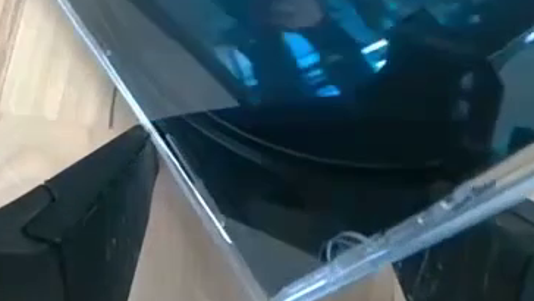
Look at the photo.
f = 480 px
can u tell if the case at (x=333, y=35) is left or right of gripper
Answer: Right, as far as I can tell.
